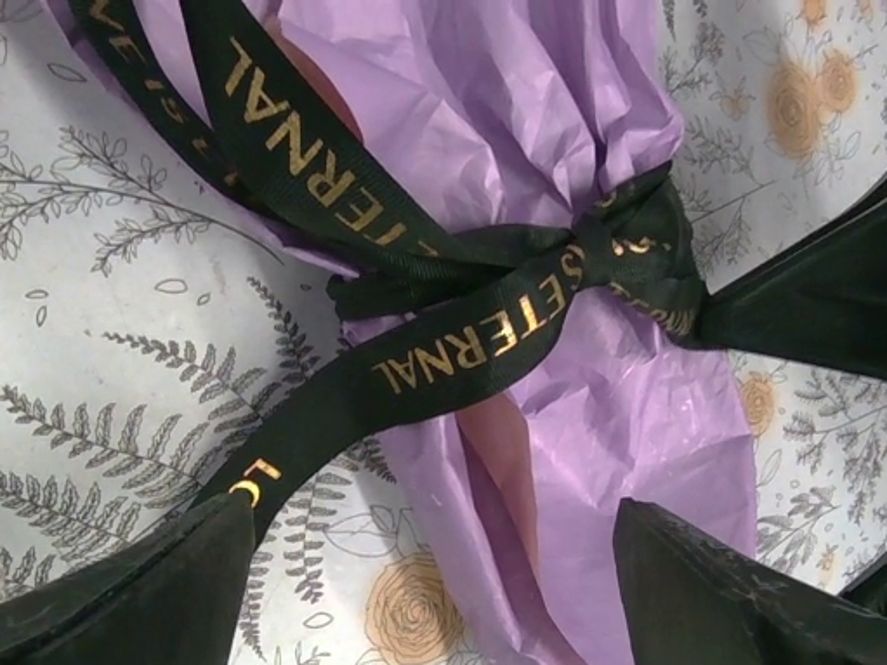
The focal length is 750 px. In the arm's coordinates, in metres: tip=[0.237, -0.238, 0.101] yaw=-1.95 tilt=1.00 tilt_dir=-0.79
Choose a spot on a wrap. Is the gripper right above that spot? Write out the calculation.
Wrap: at (499, 96)
Where the gripper would land: (290, 491)
Offset right in the image: about 0.044 m
Offset up in the image: about 0.110 m
Image right, in the arm's axes = (cos(yaw), sin(yaw)) = (cos(-1.95), sin(-1.95)) = (-0.370, -0.929)
Image up, in the arm's axes = (-sin(yaw), cos(yaw)) = (0.929, -0.370)
Move = offset right * image right + offset up * image up = 0.044 * (-0.370, -0.929) + 0.110 * (0.929, -0.370) = (0.086, -0.082) m
Target = tip + move = (0.237, -0.238) + (0.086, -0.082) = (0.323, -0.320) m
Distance to move = sqrt(0.086^2 + (-0.082)^2) = 0.119 m
Lined up (within 0.02 m)? 0.119 >= 0.02, so no
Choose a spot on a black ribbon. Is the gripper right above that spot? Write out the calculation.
Black ribbon: at (488, 282)
Where the gripper would land: (290, 491)
Offset right in the image: about 0.026 m
Offset up in the image: about 0.053 m
Image right, in the arm's axes = (cos(yaw), sin(yaw)) = (cos(-1.95), sin(-1.95)) = (-0.370, -0.929)
Image up, in the arm's axes = (-sin(yaw), cos(yaw)) = (0.929, -0.370)
Move = offset right * image right + offset up * image up = 0.026 * (-0.370, -0.929) + 0.053 * (0.929, -0.370) = (0.040, -0.044) m
Target = tip + move = (0.237, -0.238) + (0.040, -0.044) = (0.277, -0.282) m
Distance to move = sqrt(0.040^2 + (-0.044)^2) = 0.059 m
Lined up (within 0.02 m)? 0.059 >= 0.02, so no
